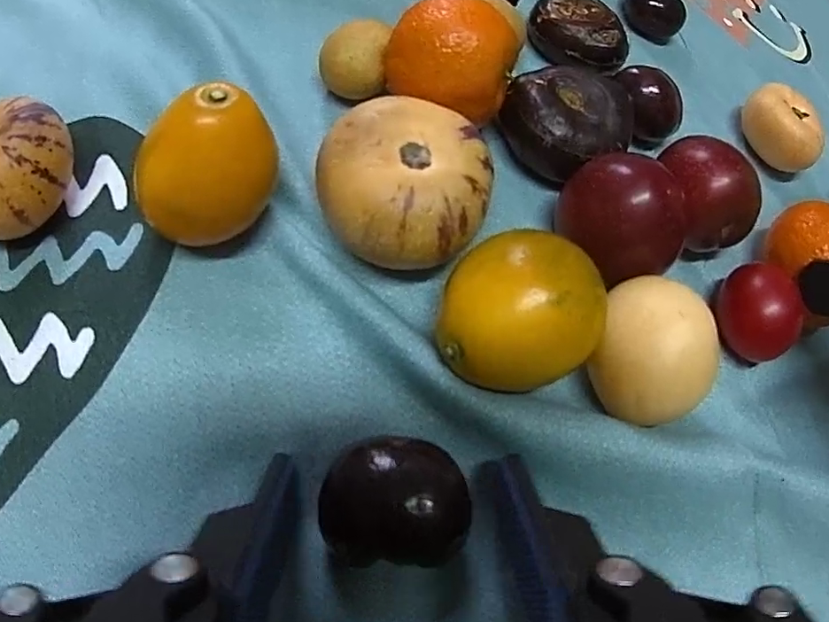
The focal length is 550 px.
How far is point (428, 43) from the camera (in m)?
0.14
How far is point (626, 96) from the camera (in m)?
0.16
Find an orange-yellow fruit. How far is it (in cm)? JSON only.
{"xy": [206, 177], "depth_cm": 11.5}
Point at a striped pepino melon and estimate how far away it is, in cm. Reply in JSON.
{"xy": [7, 170], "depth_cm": 10.9}
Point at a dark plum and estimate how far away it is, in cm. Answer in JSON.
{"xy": [396, 511], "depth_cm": 10.3}
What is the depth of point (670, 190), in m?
0.13
